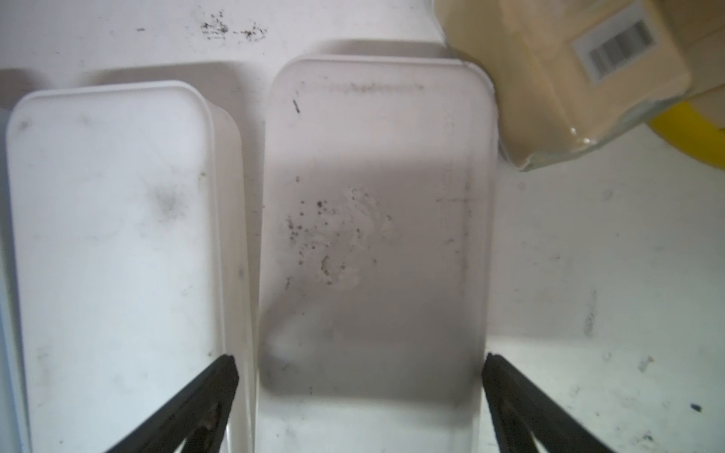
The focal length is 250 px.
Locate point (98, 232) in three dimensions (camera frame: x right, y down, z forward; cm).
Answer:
(-10.6, 0.3, 10.3)

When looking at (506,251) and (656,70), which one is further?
(506,251)

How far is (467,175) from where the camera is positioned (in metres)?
0.088

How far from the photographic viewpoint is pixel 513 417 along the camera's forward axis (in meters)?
0.082

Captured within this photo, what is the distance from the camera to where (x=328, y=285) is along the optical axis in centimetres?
9.0

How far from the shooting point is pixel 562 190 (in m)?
0.121

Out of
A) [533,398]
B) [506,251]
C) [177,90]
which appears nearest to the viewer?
[533,398]

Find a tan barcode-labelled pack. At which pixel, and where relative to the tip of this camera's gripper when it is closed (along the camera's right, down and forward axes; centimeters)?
(568, 78), offset (6.4, -9.3, -1.7)

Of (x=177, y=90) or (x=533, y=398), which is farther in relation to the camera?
(x=177, y=90)

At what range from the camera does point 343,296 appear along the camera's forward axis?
90 mm

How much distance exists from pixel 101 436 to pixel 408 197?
0.506 ft

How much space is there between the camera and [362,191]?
90 millimetres

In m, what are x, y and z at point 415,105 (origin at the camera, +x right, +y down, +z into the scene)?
(0.019, -0.039, 0.089)

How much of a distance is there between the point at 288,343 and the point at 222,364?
2.3 cm

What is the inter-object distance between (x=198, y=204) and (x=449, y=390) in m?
0.116

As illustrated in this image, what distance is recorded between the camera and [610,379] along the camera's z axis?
0.123 meters

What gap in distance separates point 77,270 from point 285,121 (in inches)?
4.10

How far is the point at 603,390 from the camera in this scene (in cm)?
12.3
